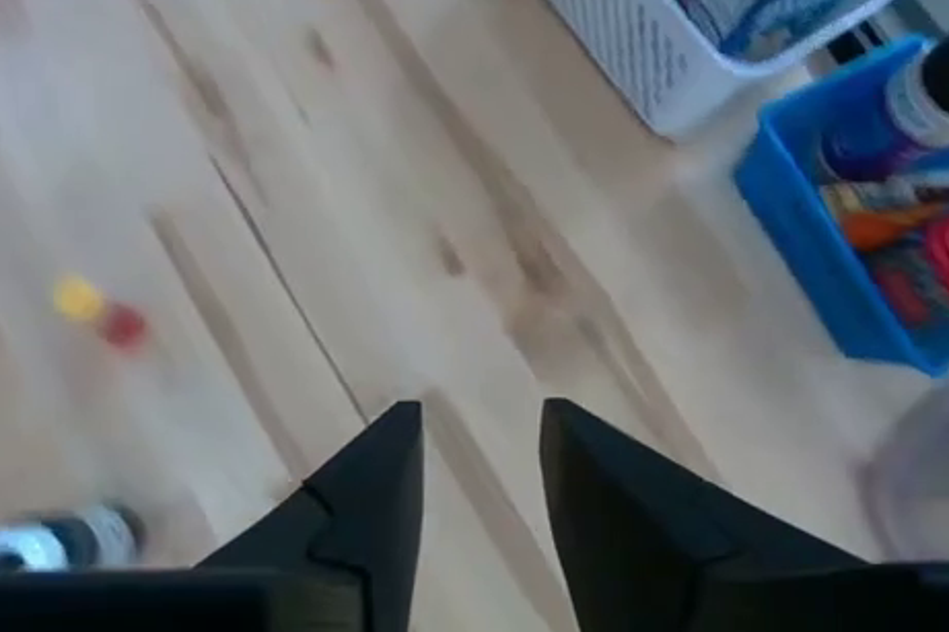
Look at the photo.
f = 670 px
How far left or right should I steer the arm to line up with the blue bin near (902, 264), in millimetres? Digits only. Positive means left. -212
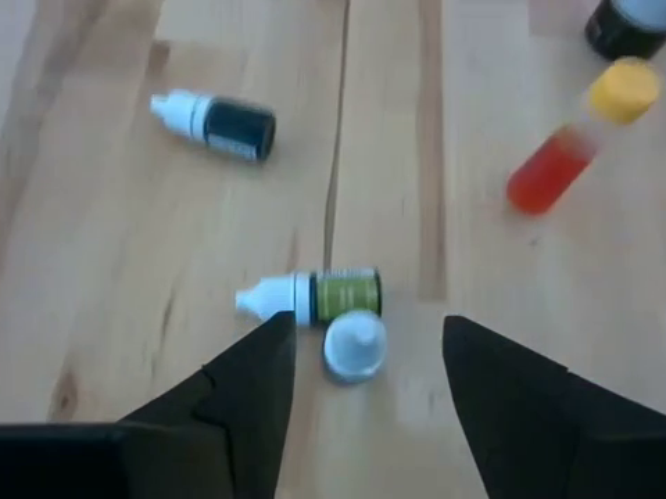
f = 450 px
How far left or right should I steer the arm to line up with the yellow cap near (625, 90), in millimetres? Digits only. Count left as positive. -71
